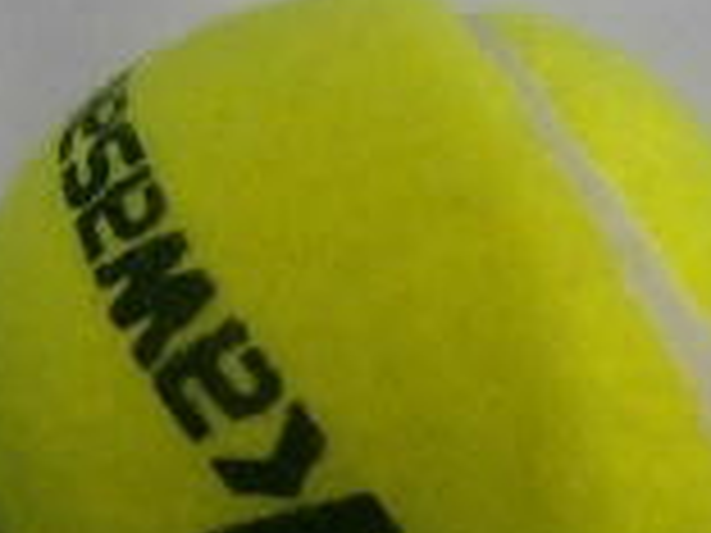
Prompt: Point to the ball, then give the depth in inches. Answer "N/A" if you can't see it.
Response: (x=385, y=412), 2 inches

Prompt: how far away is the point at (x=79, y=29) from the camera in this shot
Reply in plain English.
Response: Somewhere near 7 inches.

